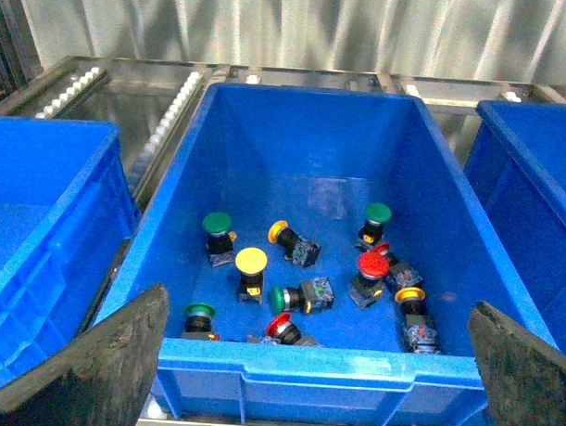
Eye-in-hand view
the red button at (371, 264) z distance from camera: 47 centimeters.
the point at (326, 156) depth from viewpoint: 71 centimeters.
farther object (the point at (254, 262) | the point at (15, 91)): The point at (15, 91).
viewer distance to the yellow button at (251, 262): 46 centimeters.
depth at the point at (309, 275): 53 centimeters.
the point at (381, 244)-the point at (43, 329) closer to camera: The point at (43, 329).
